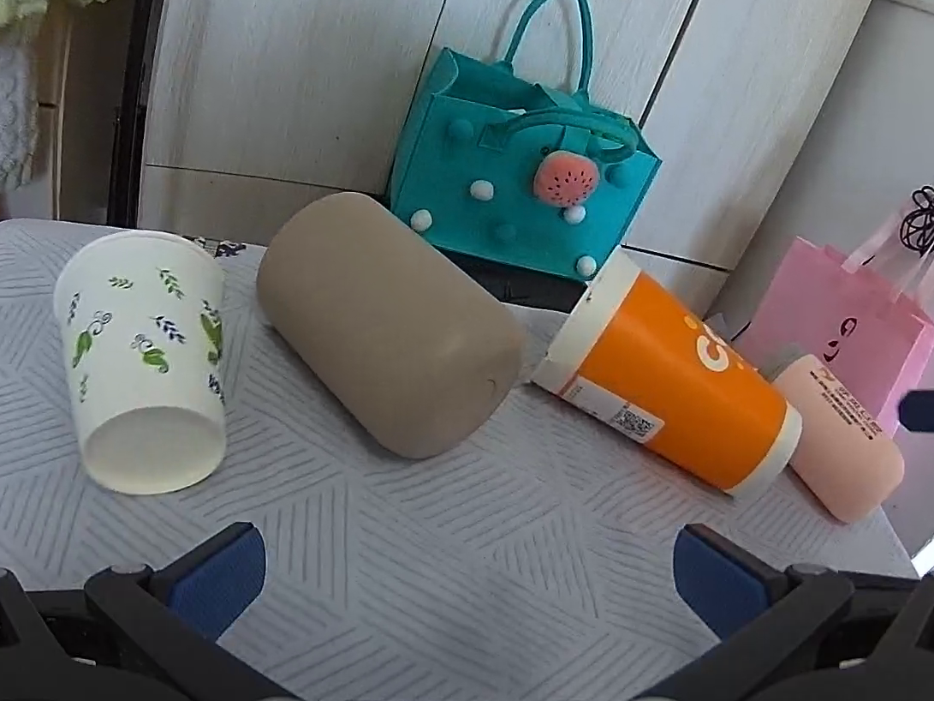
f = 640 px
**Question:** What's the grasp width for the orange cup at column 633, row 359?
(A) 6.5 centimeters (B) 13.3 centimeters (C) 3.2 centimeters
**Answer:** (A)

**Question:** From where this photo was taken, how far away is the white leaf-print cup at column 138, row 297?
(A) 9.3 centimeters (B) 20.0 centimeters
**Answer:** (B)

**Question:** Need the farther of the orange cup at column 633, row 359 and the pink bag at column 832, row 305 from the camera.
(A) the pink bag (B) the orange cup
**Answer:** (A)

